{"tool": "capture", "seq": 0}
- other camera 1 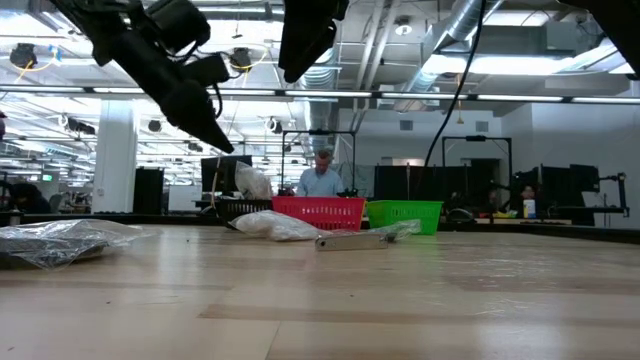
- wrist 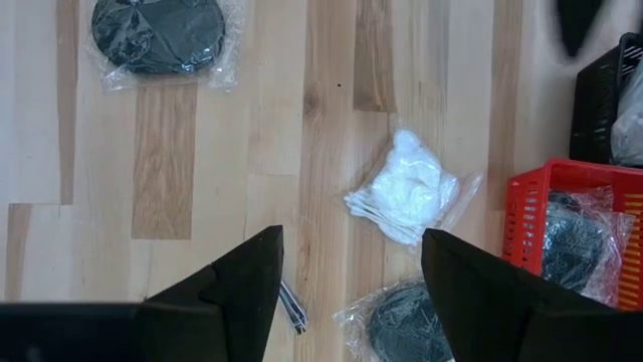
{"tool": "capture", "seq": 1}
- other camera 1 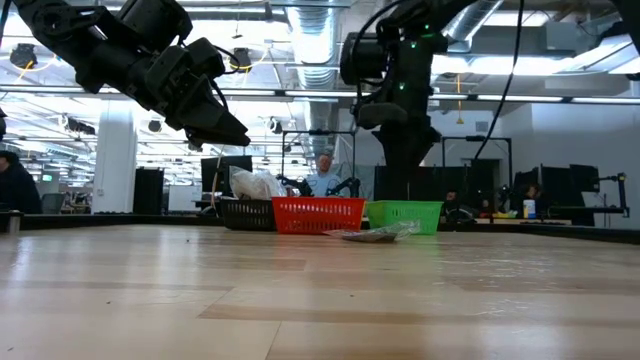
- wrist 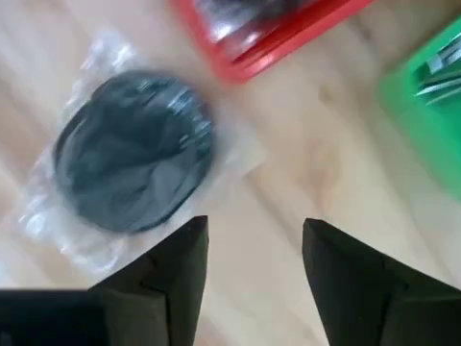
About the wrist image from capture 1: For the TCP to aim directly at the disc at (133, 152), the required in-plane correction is 0.06 m left and 0.01 m up.
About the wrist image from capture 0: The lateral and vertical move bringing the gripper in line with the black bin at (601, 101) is 0.23 m right and 0.02 m up.
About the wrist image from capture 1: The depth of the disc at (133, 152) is 0.17 m.
